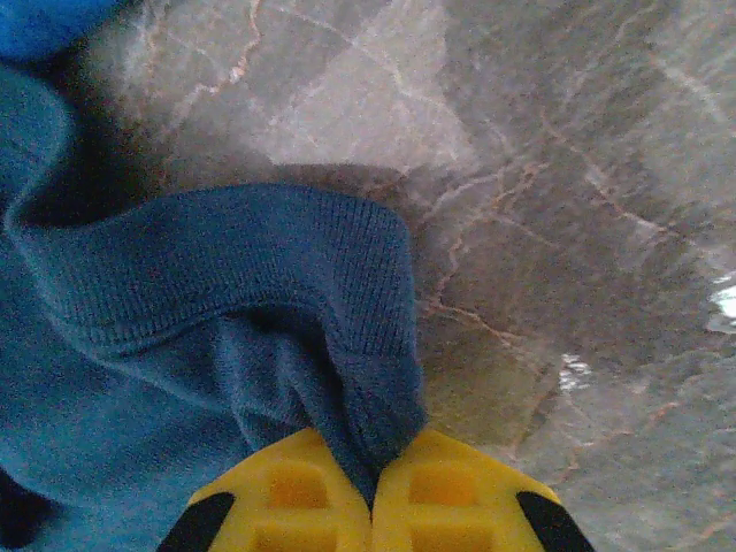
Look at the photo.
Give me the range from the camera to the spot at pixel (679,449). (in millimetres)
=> 76 mm.
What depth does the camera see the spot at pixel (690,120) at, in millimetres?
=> 56 mm.
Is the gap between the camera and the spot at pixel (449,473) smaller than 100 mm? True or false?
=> True.
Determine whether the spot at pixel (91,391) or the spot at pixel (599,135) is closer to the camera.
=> The spot at pixel (599,135).
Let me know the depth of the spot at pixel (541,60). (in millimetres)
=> 59 mm.
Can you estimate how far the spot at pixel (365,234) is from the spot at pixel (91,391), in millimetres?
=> 80 mm.
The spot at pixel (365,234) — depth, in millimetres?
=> 71 mm.
